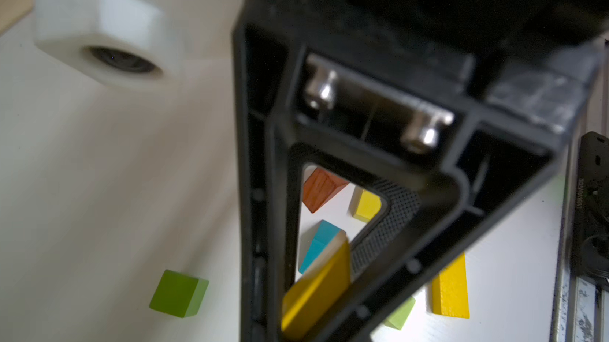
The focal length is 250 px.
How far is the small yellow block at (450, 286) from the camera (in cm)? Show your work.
Real size: about 3.4 cm
Opposite edges: (432, 288), (466, 286)
Size in pixels = sqrt((466 - 432)^2 + (288 - 286)^2) = 34 px
Distance from the camera = focal length * real size / size in pixels = 250 * 3.4 / 34 = 25.0 cm
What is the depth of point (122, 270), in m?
0.23
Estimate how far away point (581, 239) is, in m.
0.28
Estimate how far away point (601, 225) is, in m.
0.29
